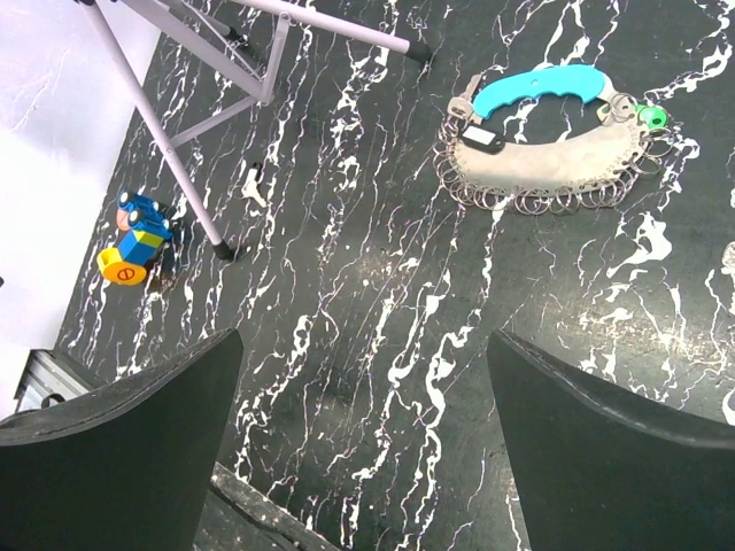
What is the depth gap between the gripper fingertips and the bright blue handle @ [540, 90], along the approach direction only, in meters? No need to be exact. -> Estimated 0.32 meters.
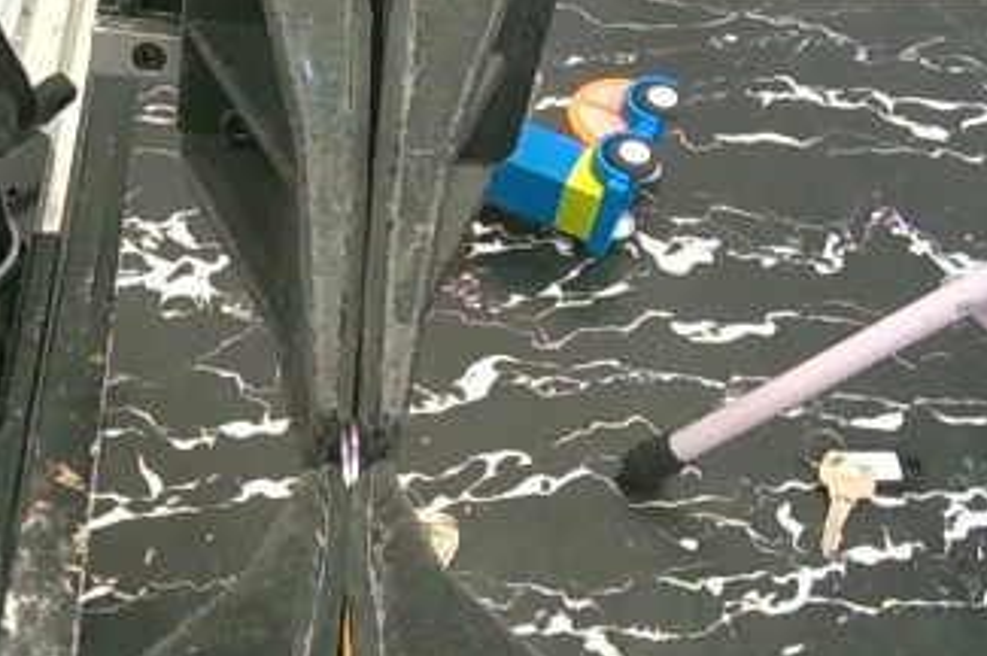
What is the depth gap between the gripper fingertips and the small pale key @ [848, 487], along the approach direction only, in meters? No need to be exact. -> Estimated 0.21 meters.
